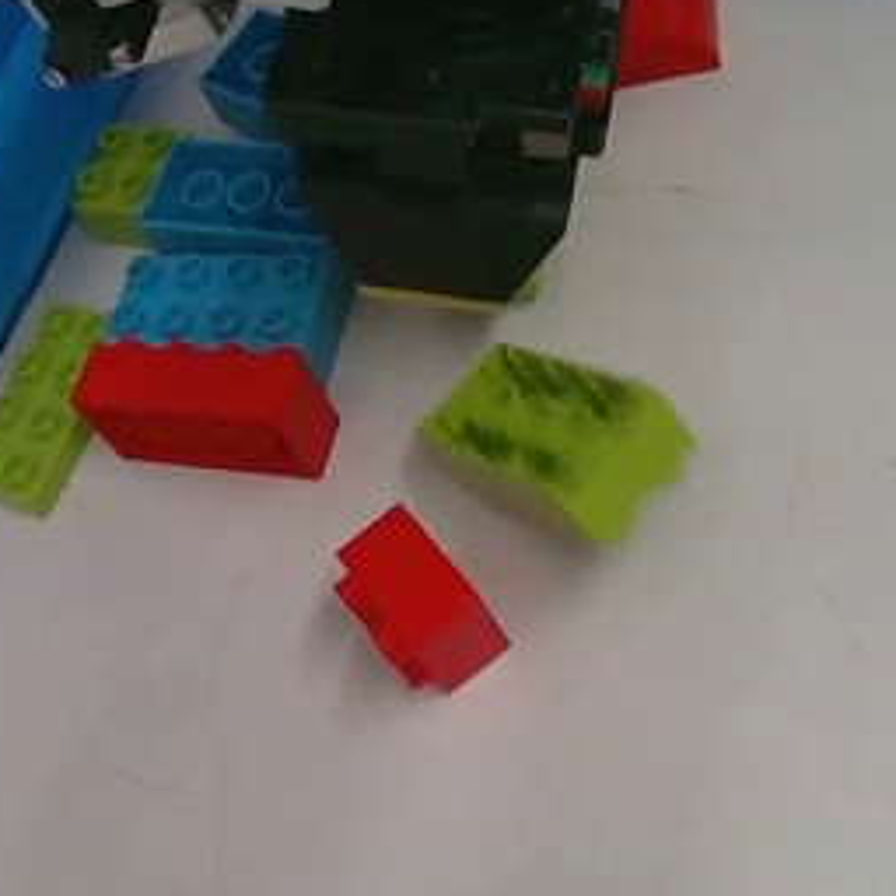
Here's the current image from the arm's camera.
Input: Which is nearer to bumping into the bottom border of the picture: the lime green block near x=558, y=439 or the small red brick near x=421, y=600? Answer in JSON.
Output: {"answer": "the small red brick"}
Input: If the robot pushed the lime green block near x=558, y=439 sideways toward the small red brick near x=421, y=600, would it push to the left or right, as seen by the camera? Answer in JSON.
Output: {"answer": "left"}
